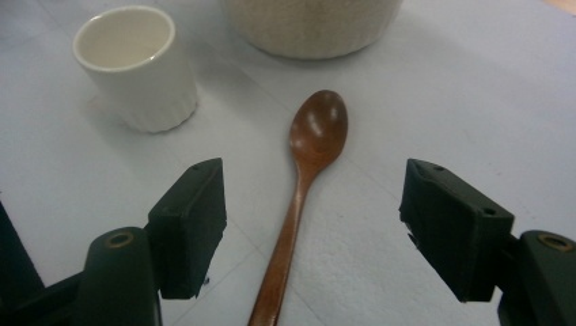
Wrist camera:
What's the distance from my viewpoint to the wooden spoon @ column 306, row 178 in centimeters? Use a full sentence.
The wooden spoon @ column 306, row 178 is at a depth of 20.6 cm.
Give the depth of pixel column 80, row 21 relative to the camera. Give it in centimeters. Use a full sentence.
Relative to the camera, pixel column 80, row 21 sits at a depth of 30.0 cm.
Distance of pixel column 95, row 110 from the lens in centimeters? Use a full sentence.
Pixel column 95, row 110 is at a depth of 24.4 cm.
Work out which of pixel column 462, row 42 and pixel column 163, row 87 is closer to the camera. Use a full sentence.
Of the two, pixel column 462, row 42 and pixel column 163, row 87, the one nearest the camera is pixel column 163, row 87.
